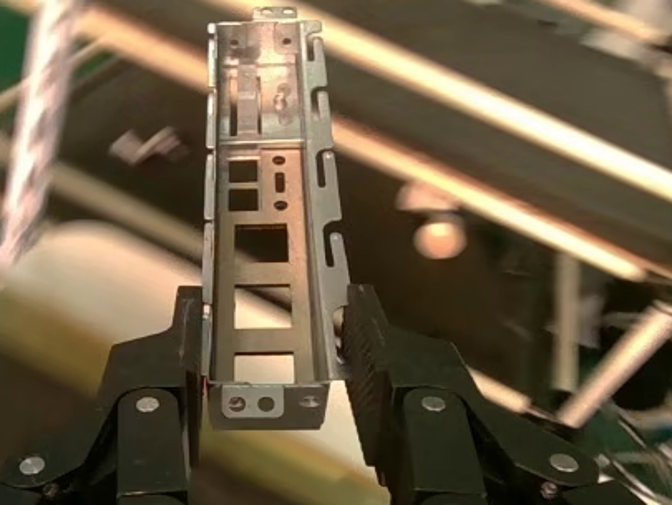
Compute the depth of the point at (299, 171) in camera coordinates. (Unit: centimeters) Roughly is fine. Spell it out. Nineteen centimetres.
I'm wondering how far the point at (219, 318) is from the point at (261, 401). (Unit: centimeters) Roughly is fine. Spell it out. Two centimetres.
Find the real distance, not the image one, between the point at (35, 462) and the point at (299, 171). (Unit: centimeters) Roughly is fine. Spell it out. Eleven centimetres.
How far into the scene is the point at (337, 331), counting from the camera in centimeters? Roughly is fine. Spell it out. Sixteen centimetres.
